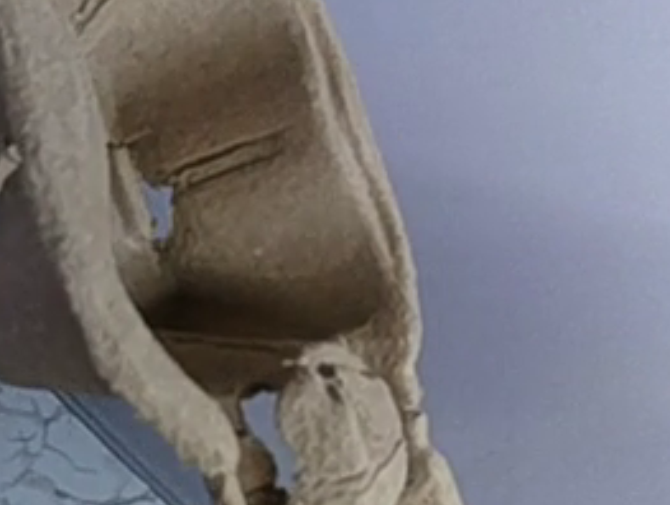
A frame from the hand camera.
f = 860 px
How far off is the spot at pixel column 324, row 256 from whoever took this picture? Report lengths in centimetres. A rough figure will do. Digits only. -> 16
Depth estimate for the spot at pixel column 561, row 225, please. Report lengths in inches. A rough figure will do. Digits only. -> 27
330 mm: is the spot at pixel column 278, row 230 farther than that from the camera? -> no
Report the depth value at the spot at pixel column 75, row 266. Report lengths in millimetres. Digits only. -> 80
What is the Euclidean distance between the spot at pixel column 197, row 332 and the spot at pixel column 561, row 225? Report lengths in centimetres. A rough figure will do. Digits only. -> 56
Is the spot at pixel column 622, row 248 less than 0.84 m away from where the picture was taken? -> yes
